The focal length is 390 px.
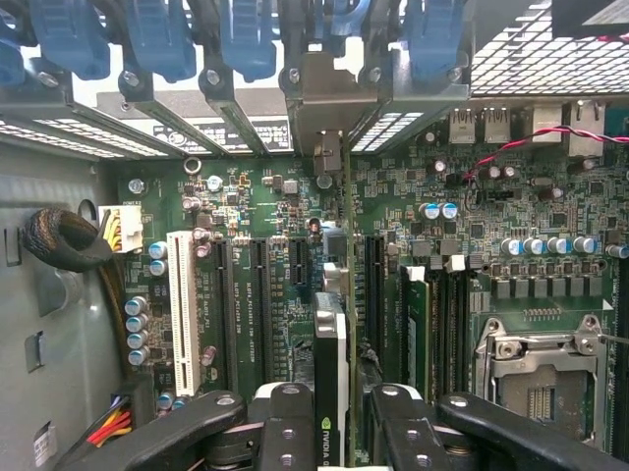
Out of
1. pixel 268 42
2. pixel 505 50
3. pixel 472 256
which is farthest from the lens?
pixel 472 256

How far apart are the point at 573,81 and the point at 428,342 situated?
130 millimetres

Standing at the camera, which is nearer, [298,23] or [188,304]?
[298,23]

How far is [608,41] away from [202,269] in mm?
190

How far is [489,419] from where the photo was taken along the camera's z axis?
92mm

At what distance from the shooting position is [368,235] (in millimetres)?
210

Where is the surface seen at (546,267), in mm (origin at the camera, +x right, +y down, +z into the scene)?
(129, 15, 213)

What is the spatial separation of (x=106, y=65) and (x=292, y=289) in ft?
0.47

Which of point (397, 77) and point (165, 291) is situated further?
point (165, 291)

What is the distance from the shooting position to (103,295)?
0.20 m

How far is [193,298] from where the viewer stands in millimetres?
207

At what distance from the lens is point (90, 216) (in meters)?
0.19

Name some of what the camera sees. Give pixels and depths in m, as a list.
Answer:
- motherboard (246,212): 0.208 m
- gpu (331,343): 0.133 m

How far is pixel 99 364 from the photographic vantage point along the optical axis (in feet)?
0.64

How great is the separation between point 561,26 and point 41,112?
0.13 meters

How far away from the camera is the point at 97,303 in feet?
0.65

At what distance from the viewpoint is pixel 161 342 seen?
8.35 inches

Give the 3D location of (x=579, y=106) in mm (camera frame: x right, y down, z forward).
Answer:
(123, -62, 178)
